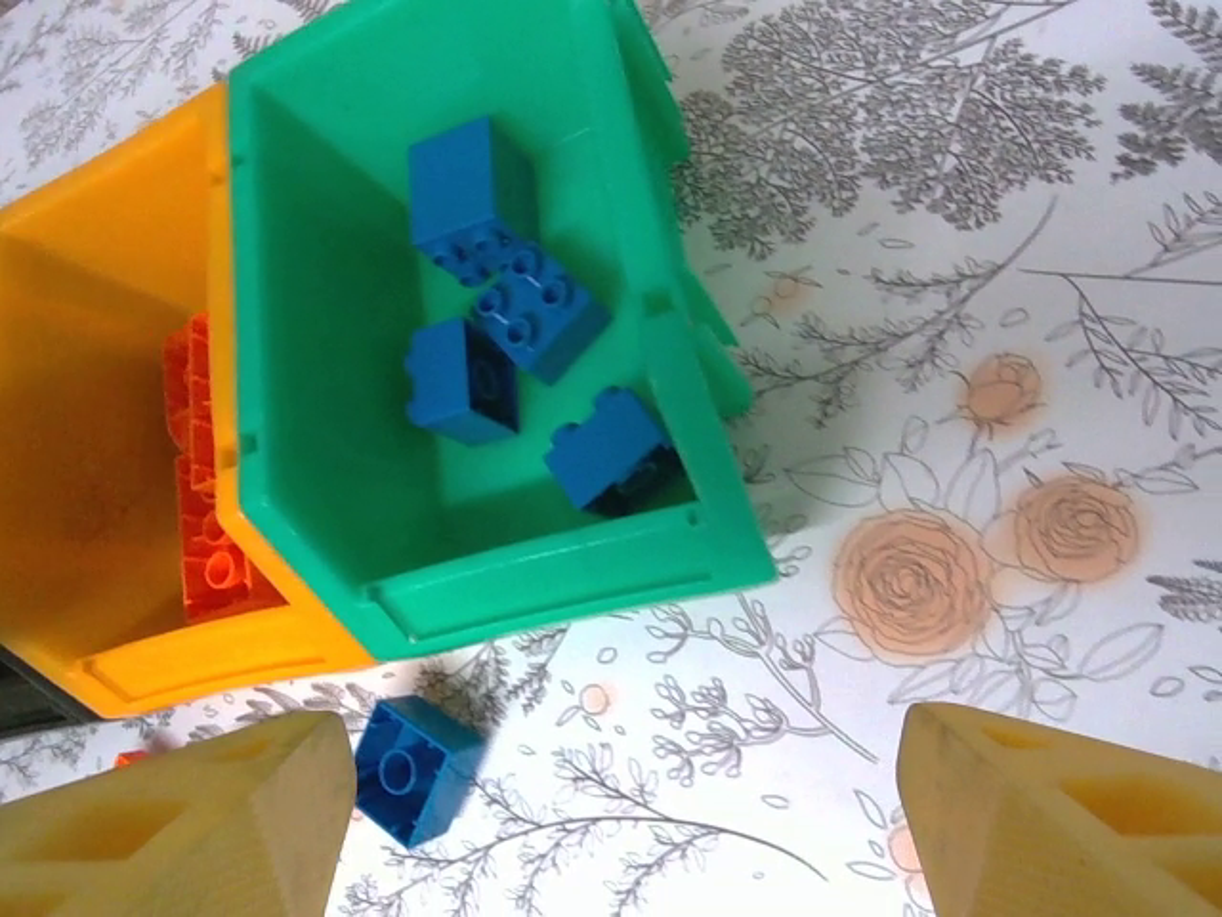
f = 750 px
- Looking at the picture, what's the actual width of the small blue square brick at pixel (541, 316) in m?
- 0.035 m.
- What is the depth value of the green rectangular bin at pixel (434, 543) in m?
- 0.242 m.
